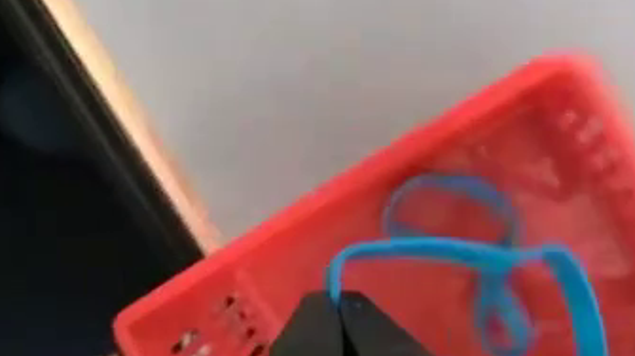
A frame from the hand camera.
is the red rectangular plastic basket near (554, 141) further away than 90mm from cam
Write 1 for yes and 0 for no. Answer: 1
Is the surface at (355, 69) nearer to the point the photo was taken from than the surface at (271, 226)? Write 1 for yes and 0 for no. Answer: 0
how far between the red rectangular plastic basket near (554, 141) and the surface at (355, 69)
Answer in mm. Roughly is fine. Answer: around 63mm
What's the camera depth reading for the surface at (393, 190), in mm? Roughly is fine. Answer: around 198mm
